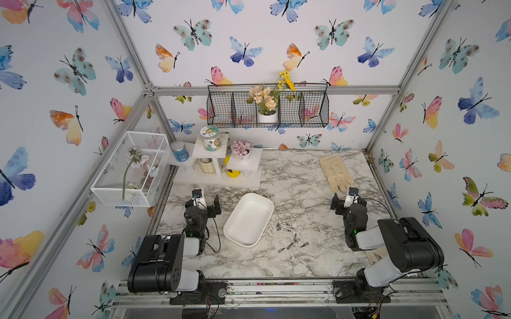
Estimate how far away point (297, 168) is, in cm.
114.8
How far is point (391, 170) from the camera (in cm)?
107.9
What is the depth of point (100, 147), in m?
0.712
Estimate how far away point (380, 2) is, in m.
0.727
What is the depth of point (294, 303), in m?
0.743
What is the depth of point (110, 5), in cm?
69.7
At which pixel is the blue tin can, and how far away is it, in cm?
(181, 153), 92.6 cm
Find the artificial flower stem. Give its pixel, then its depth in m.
(136, 160), 0.760 m
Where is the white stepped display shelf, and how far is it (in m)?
(219, 167), 1.048 m
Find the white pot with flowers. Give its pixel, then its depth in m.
(266, 97), 0.827 m
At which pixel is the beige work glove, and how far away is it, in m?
(337, 177), 1.093 m
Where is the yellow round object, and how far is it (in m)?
(233, 174), 1.059 m
